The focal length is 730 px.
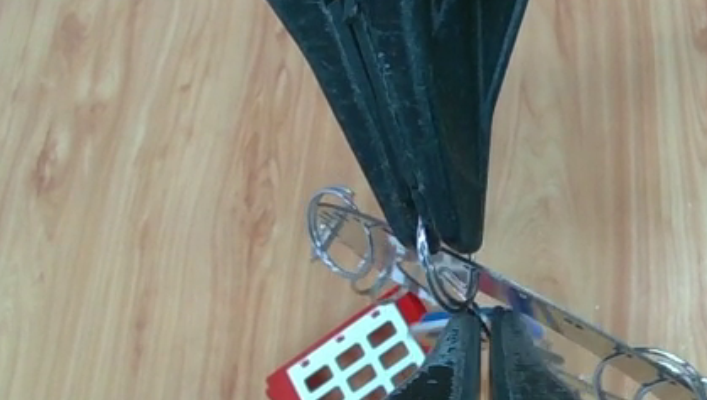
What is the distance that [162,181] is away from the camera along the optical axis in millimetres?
554

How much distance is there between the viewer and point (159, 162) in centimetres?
56.0

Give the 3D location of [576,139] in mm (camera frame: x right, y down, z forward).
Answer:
(136, -38, 435)

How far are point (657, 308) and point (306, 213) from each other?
23.3 centimetres

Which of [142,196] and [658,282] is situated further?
[142,196]

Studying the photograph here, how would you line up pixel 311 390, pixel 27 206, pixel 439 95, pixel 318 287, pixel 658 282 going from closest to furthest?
pixel 439 95, pixel 658 282, pixel 311 390, pixel 318 287, pixel 27 206

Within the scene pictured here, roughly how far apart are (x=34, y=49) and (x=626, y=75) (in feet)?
1.567

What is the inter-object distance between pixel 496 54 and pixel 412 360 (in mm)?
279

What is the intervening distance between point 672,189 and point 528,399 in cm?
34.7

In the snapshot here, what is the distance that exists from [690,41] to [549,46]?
0.089 meters

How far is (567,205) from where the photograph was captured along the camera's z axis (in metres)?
0.423

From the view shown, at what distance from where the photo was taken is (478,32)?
14.0 centimetres

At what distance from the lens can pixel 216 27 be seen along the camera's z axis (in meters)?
0.584

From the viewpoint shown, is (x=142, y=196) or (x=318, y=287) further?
(x=142, y=196)

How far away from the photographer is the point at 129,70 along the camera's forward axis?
0.605 m

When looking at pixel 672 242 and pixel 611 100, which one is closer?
pixel 672 242

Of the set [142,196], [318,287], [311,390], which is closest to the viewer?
[311,390]

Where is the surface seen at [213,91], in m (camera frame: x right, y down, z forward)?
(-0.098, -0.078, 0.563)

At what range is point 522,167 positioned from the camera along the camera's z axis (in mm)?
443

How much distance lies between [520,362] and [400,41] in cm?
5.3

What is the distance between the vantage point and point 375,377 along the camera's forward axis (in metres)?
0.401

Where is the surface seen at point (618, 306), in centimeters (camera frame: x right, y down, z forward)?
(14.9, 6.0, 39.1)

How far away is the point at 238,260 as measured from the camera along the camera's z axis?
1.656 feet
